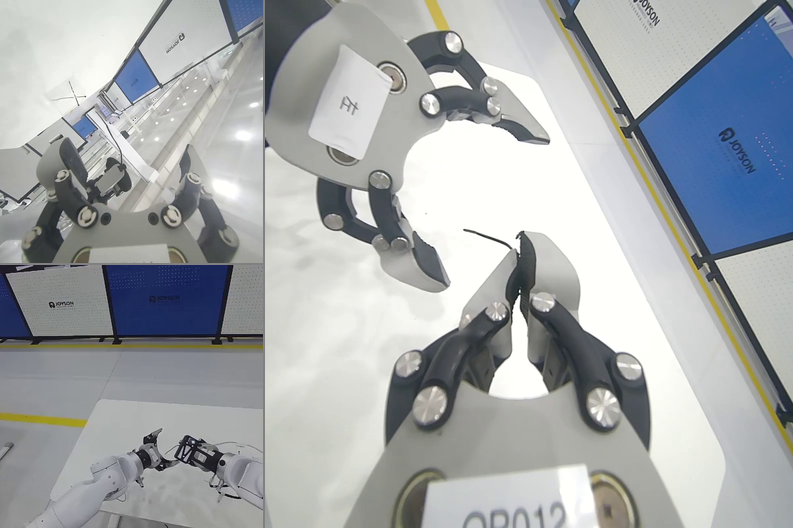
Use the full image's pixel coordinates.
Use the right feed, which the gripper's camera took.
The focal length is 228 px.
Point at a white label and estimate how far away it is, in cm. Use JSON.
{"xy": [344, 113], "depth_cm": 9.4}
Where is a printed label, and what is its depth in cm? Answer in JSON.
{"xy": [510, 494], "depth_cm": 4.4}
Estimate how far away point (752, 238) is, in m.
1.716
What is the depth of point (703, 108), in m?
1.716
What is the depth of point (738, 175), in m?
1.674
